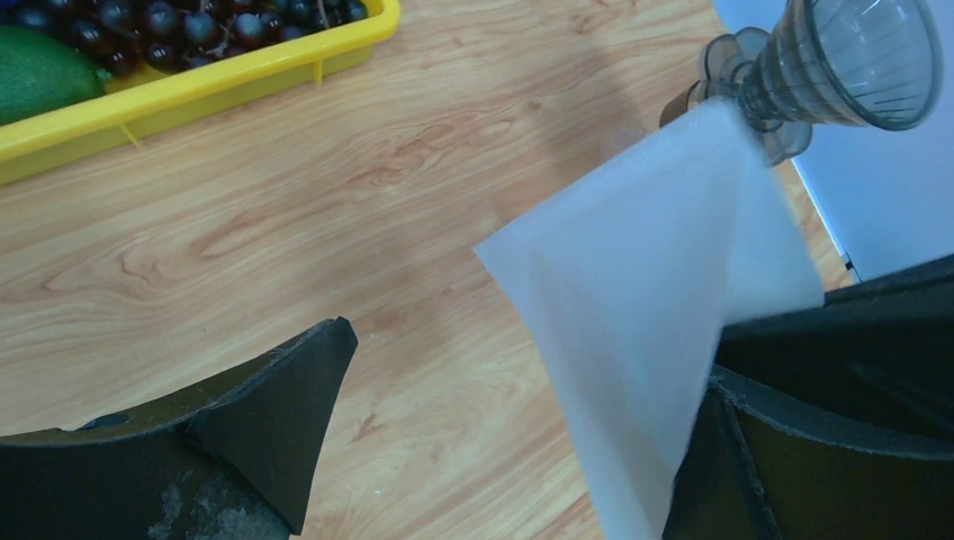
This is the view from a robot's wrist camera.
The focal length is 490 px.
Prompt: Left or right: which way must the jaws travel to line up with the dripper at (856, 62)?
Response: right

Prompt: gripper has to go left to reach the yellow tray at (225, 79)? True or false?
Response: true

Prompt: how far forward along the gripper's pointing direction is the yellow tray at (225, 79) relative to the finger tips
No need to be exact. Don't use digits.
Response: nineteen centimetres

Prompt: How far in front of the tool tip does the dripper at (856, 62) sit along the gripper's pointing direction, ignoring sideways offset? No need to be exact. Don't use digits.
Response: nineteen centimetres

